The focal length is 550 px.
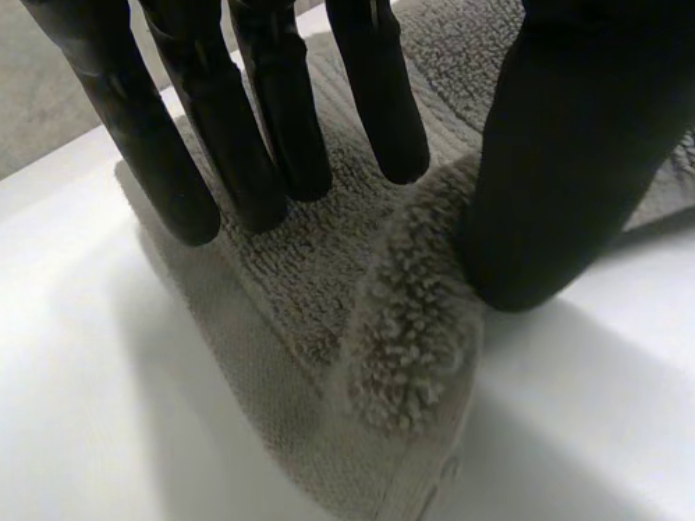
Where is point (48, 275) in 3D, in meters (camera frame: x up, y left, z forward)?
(-0.009, 0.174, 0.317)

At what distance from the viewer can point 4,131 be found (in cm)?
47.0

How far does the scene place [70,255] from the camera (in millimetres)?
328

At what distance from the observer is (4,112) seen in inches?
18.31

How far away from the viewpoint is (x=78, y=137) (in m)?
0.497

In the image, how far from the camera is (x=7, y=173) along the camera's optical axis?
1.575 ft

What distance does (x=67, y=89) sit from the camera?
48.2cm

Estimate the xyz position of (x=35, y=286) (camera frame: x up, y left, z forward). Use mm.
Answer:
(-15, 178, 312)

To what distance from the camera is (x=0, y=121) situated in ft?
1.528

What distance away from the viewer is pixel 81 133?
498 mm

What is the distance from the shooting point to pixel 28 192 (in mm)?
419
